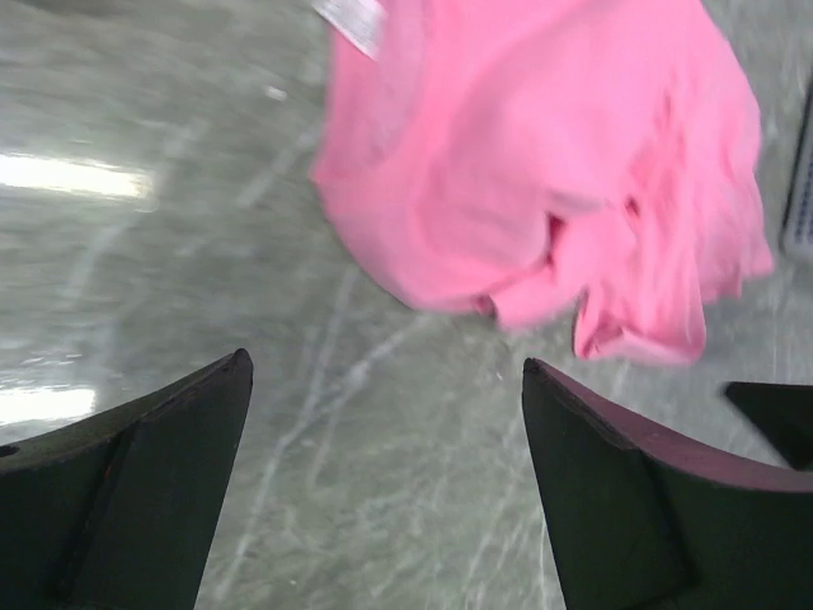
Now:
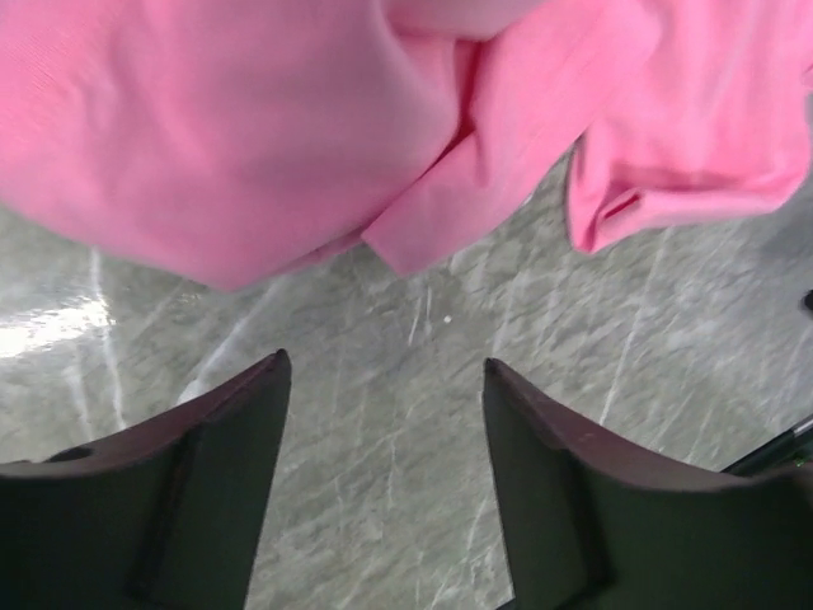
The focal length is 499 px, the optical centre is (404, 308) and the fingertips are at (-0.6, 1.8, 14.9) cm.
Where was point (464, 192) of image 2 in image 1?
[544, 289]
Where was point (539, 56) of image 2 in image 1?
[585, 235]
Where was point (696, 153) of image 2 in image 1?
[646, 319]
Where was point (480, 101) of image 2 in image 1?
[558, 248]
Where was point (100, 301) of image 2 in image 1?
[342, 296]
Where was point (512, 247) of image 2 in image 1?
[541, 343]
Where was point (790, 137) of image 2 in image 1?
[695, 324]
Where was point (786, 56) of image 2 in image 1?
[692, 277]
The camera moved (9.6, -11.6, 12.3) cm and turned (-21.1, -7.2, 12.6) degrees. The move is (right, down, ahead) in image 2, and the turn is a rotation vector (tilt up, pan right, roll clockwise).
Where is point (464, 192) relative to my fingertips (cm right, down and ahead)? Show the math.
In image 1: (544, 289)
Lens distortion: small
Without the rotation = (544, 289) rotated by (21.1, 7.2, -12.6) degrees = (602, 45)
Disparity in y = 45 - 192 = -147 px
Pixels from centre = 45 - 308 = -263 px
Depth = (focal length * move down - pixels from centre * move ahead) / disparity = (499 * (-11.6) - (-263) * 12.3) / (-147) = (-5788.4 - (-3234.9)) / (-147) = -2553.5 / (-147) = 17.4 cm
Right of the camera = (x - centre x) * depth / focal length = (464 - 404) * 17.4 / 499 = 2.1 cm
Down from the camera = (y - centre y) * depth / focal length = (192 - 308) * 17.4 / 499 = -4.0 cm
Offset = (right, down, depth) - fingertips = (2.1, -4.0, 17.4) - (-0.6, 1.8, 14.9) = (2.7, -5.8, 2.5) cm
Between the fingers? no
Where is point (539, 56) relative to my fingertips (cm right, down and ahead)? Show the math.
In image 1: (585, 235)
Lens distortion: small
Without the rotation = (585, 235) rotated by (21.1, 7.2, -12.6) degrees = (647, -41)
Disparity in x = 647 - 539 = 108 px
Pixels from centre = 647 - 404 = 243 px
Depth = (focal length * move right - pixels from centre * move ahead) / disparity = (499 * 9.6 - 243 * 12.3) / 108 = (4790.4 - 2988.9) / 108 = 1801.5 / 108 = 16.7 cm
Right of the camera = (x - centre x) * depth / focal length = (539 - 404) * 16.7 / 499 = 4.5 cm
Down from the camera = (y - centre y) * depth / focal length = (56 - 308) * 16.7 / 499 = -8.4 cm
Offset = (right, down, depth) - fingertips = (4.5, -8.4, 16.7) - (-0.6, 1.8, 14.9) = (5.1, -10.2, 1.8) cm
Between the fingers? no
